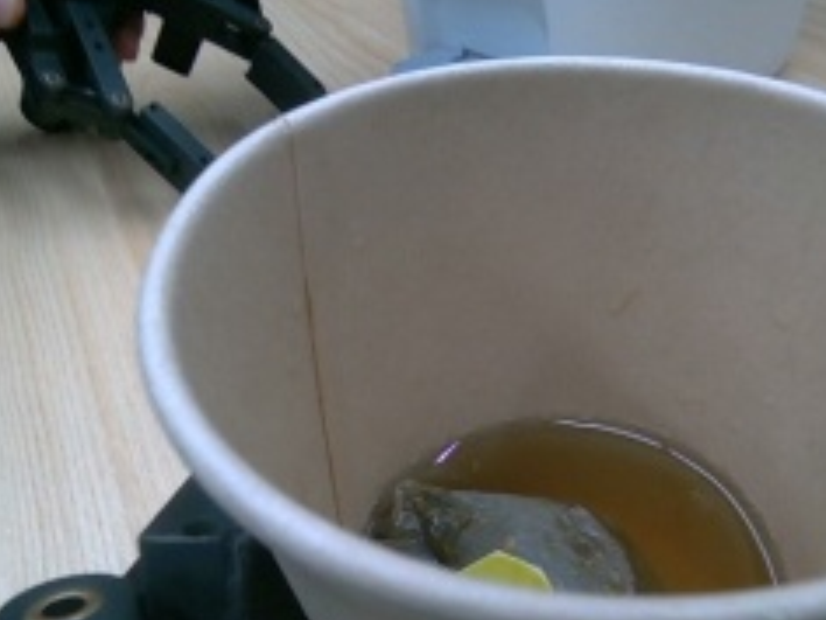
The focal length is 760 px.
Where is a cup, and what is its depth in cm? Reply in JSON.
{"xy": [705, 15], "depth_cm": 30.1}
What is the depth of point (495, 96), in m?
0.092
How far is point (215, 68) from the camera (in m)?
0.424
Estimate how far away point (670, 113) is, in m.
0.093
